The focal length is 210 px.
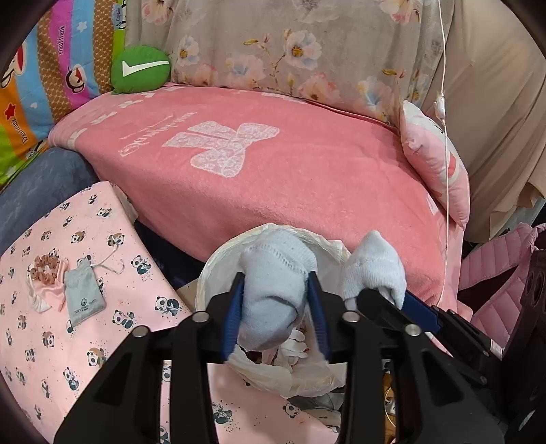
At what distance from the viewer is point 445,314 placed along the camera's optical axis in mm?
115

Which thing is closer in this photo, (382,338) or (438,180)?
(382,338)

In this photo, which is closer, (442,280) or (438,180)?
(442,280)

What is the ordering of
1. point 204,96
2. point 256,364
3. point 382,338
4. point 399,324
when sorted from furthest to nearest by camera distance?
point 204,96 → point 256,364 → point 399,324 → point 382,338

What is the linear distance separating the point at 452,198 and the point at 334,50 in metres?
0.670

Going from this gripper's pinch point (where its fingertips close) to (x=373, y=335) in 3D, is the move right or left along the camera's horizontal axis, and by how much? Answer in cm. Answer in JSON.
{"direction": "right", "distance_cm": 3.4}

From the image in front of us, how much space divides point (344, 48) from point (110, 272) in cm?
94.8

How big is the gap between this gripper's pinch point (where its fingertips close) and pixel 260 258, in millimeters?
33

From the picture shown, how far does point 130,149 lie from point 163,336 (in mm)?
493

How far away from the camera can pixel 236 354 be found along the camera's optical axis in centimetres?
19.7

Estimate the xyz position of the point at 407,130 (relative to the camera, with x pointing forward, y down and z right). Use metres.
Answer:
(0.485, -0.273, 0.379)

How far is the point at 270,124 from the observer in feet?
1.809

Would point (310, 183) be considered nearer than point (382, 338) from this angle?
No

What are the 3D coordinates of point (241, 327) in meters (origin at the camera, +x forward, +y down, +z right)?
(0.105, 0.057, -0.020)

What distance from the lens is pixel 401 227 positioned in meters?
0.360

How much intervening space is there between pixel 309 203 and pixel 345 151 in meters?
0.249

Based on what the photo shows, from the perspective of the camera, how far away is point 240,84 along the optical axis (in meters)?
0.810

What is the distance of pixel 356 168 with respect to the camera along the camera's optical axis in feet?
1.524

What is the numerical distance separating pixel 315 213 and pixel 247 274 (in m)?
0.256

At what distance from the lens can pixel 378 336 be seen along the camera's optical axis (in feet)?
0.202

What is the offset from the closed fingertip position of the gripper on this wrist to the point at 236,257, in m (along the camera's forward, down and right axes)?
(0.193, 0.018, -0.065)

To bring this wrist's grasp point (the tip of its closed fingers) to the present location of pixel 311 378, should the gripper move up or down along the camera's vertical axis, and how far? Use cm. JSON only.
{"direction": "down", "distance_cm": 14.2}

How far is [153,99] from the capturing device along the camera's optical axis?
2.109 feet

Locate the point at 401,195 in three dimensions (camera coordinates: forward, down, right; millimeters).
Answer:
(432, -66, 291)

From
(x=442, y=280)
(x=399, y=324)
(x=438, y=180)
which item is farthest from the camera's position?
(x=438, y=180)

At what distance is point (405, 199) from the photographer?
427 mm

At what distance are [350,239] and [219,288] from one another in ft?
0.730
